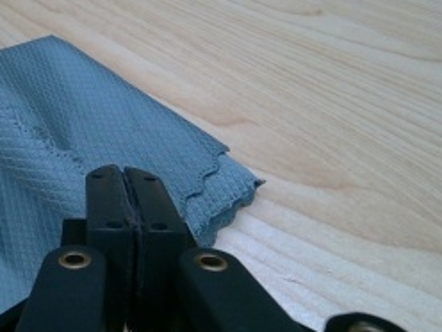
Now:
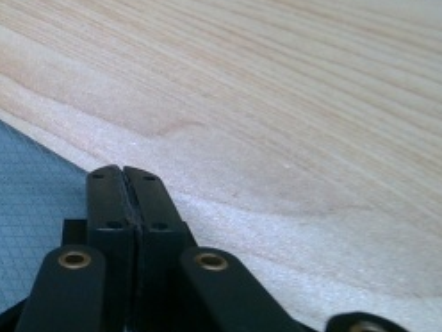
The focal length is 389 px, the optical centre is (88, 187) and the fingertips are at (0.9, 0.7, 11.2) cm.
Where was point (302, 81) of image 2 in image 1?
[330, 105]
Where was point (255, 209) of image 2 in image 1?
[288, 179]
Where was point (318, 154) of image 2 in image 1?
[336, 151]
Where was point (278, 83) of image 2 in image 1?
[313, 104]
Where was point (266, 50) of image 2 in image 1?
[307, 83]
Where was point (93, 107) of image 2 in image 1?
[179, 103]
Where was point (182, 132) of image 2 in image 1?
[241, 126]
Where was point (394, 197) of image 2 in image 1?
[388, 184]
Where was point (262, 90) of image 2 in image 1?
[301, 107]
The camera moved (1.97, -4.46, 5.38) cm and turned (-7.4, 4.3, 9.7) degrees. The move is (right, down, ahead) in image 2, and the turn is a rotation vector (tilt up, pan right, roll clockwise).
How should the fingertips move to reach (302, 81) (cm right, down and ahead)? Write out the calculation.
In image 1: (330, 105)
Lens distortion: small
Corrected for the turn = (330, 105) rotated by (7.4, -4.3, -9.7) degrees = (279, 18)
Parallax in y = 18 − 81 = -63 px
Pixels from centre = 18 − 187 = -169 px
Depth = (focal length × move down − pixels from centre × move ahead) ÷ parallax = (389 × (-4.46) − (-169) × 5.38) ÷ (-63) = (-1734.94 − (-909.22)) ÷ (-63) = -825.72 ÷ (-63) = 13.1 cm
Right of the camera = (x − centre x) × depth ÷ focal length = (302 − 88) × 13.1 ÷ 389 = 7.2 cm
Down from the camera = (y − centre y) × depth ÷ focal length = (81 − 187) × 13.1 ÷ 389 = -3.6 cm
From the fingertips = (right, down, depth) − fingertips = (7.2, -3.6, 13.1) − (0.9, 0.7, 11.2) = (6.3, -4.3, 1.9) cm
Is that point where the fingertips would close? no
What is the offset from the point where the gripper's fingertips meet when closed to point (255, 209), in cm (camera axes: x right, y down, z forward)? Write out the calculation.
In image 1: (288, 179)
Lens distortion: small
Corrected for the turn = (288, 179) rotated by (7.4, -4.3, -9.7) degrees = (247, 99)
Parallax in y = 99 − 209 = -110 px
Pixels from centre = 99 − 187 = -88 px
Depth = (focal length × move down − pixels from centre × move ahead) ÷ parallax = (389 × (-4.46) − (-88) × 5.38) ÷ (-110) = (-1734.94 − (-473.44)) ÷ (-110) = -1261.5 ÷ (-110) = 11.5 cm
Right of the camera = (x − centre x) × depth ÷ focal length = (255 − 88) × 11.5 ÷ 389 = 4.9 cm
Down from the camera = (y − centre y) × depth ÷ focal length = (209 − 187) × 11.5 ÷ 389 = 0.7 cm
From the fingertips = (right, down, depth) − fingertips = (4.9, 0.7, 11.5) − (0.9, 0.7, 11.2) = (4.0, 0.0, 0.3) cm
Is that point where the fingertips would close? maybe
